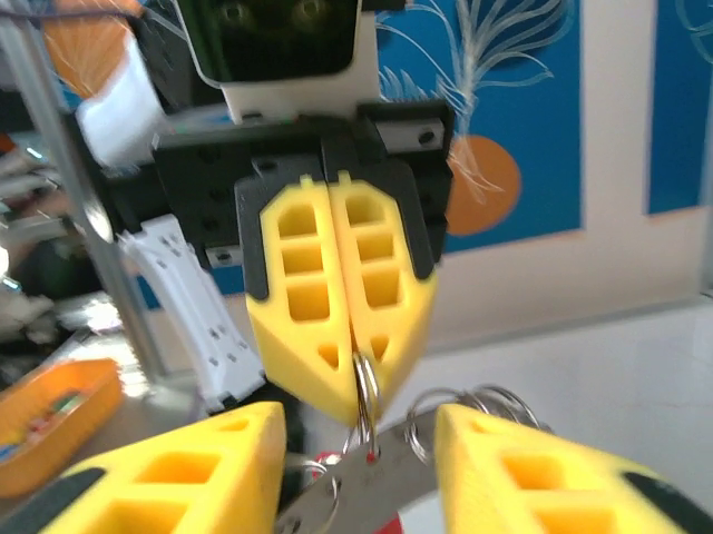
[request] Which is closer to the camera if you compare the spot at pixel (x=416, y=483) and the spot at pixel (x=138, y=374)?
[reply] spot at pixel (x=416, y=483)
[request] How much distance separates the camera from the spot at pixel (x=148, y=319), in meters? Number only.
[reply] 0.761
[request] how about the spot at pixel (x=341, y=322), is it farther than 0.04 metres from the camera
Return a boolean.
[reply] True
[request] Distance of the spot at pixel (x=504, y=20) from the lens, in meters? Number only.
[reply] 0.627
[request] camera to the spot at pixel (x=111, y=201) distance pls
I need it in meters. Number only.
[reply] 0.410
